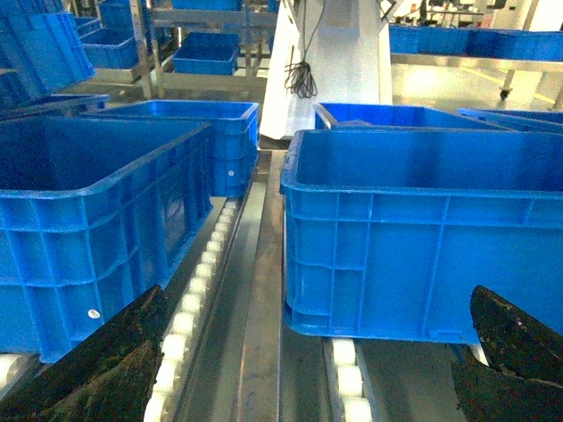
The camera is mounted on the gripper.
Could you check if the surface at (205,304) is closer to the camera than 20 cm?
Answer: No
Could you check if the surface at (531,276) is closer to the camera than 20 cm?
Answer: No
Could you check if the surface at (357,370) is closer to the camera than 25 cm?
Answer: No
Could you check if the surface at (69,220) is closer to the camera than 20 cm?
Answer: No
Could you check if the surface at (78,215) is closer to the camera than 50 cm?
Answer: Yes
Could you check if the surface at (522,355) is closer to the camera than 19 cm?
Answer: Yes
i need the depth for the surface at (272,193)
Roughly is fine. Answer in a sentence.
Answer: From the look of it, the surface at (272,193) is 69 cm from the camera.
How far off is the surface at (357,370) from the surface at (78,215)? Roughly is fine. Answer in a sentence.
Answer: Going straight from the surface at (78,215) to the surface at (357,370) covers 27 cm.
